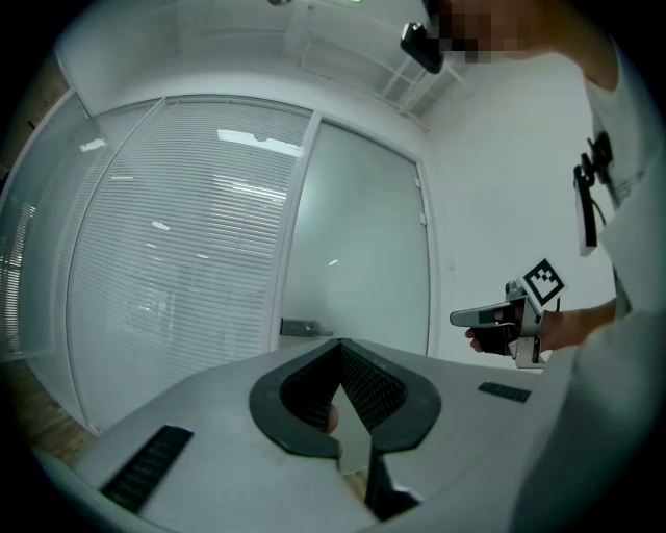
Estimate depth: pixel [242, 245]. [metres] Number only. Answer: 0.550
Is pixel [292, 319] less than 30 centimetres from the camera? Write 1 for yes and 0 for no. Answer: 0
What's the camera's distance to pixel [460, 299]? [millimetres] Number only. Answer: 809
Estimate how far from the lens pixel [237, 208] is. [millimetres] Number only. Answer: 558
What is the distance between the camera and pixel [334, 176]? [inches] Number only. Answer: 30.5
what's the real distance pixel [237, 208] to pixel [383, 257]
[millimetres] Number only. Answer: 714
